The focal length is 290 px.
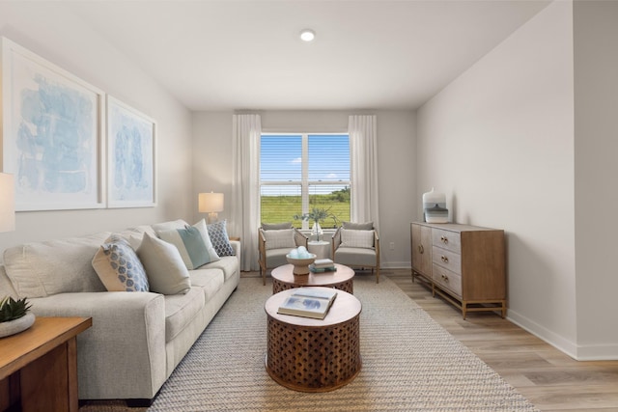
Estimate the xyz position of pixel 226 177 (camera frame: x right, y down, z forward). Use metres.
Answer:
(-1.38, -0.48, 4.78)

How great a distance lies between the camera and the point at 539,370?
6.20ft

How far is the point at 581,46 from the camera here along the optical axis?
80.8 inches

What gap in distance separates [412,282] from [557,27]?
10.0 ft

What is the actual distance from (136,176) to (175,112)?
1445 mm

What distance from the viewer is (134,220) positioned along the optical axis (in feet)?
10.2

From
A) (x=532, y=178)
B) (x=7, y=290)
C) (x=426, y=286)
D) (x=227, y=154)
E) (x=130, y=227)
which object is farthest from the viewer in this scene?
(x=227, y=154)

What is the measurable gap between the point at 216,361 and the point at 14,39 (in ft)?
8.14

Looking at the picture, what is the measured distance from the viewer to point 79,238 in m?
2.02

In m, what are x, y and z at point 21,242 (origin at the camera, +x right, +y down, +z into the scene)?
(-1.85, 0.24, 1.85)

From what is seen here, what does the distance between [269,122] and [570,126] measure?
380 cm

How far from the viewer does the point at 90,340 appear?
1.52 meters

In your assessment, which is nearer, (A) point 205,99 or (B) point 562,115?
(B) point 562,115

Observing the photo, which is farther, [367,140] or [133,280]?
[367,140]

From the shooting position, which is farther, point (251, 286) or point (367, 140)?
point (367, 140)

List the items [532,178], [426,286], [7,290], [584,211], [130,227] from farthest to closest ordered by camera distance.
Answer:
[426,286]
[130,227]
[532,178]
[584,211]
[7,290]

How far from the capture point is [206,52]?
2895 mm

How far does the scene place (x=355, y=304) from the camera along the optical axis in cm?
198

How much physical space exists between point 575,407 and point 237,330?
2296 mm

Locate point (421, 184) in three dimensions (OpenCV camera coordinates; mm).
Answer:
(1843, -348, 4695)

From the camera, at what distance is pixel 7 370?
42.0 inches

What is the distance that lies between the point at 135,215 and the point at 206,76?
1817 mm

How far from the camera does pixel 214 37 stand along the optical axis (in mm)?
2625
